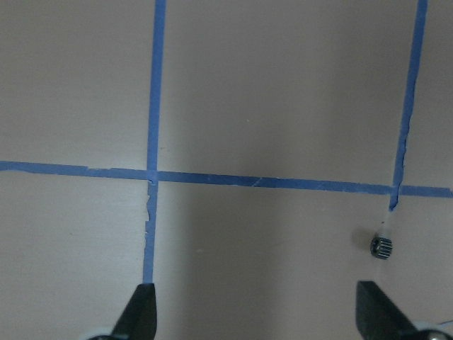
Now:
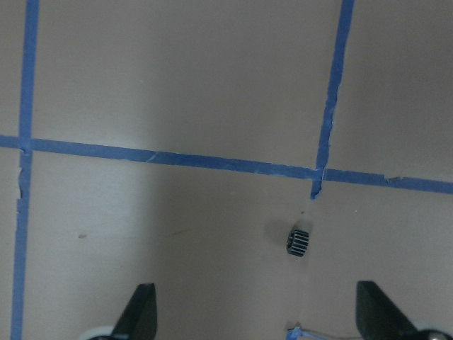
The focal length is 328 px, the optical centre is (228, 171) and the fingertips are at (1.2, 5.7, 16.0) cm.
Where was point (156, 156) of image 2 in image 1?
[260, 181]
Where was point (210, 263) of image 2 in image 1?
[307, 268]
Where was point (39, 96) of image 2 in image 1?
[164, 136]
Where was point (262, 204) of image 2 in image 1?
[349, 217]
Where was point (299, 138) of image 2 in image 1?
[378, 161]
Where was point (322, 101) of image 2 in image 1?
[397, 130]
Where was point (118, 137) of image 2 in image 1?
[229, 167]
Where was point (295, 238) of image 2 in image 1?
[381, 244]
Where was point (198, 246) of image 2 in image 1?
[296, 253]
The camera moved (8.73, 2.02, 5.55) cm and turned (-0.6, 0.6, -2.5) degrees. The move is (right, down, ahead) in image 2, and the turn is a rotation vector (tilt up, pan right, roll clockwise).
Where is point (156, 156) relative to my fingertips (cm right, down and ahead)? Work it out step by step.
Same point in image 1: (260, 181)
Lens distortion: small
Corrected for the turn = (260, 181) rotated by (0.6, -0.6, 2.5) degrees = (256, 179)
Parallax in x = 256 - 156 = 100 px
Pixels from centre = 256 - 228 = 28 px
Depth = (focal length · move right - pixels from centre · move ahead) / parallax = (328 · 8.73 - 28 · 5.55) / 100 = (2863.44 - 155.4) / 100 = 2708.04 / 100 = 27.1 cm
Right of the camera = (x - centre x) · depth / focal length = (156 - 228) · 27.1 / 328 = -5.9 cm
Down from the camera = (y - centre y) · depth / focal length = (156 - 171) · 27.1 / 328 = -1.2 cm
Offset = (right, down, depth) - fingertips = (-5.9, -1.2, 27.1) - (1.2, 5.7, 16.0) = (-7.1, -6.9, 11.1) cm
Between the fingers? no
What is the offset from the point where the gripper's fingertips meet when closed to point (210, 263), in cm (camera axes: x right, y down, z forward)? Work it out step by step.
Same point in image 1: (307, 268)
Lens distortion: small
Corrected for the turn = (307, 268) rotated by (0.6, -0.6, 2.5) degrees = (299, 267)
Parallax in x = 299 - 210 = 89 px
Pixels from centre = 299 - 228 = 71 px
Depth = (focal length · move right - pixels from centre · move ahead) / parallax = (328 · 8.73 - 71 · 5.55) / 89 = (2863.44 - 394.05) / 89 = 2469.39 / 89 = 27.7 cm
Right of the camera = (x - centre x) · depth / focal length = (210 - 228) · 27.7 / 328 = -1.5 cm
Down from the camera = (y - centre y) · depth / focal length = (263 - 171) · 27.7 / 328 = 7.8 cm
Offset = (right, down, depth) - fingertips = (-1.5, 7.8, 27.7) - (1.2, 5.7, 16.0) = (-2.7, 2.1, 11.7) cm
Between the fingers? no
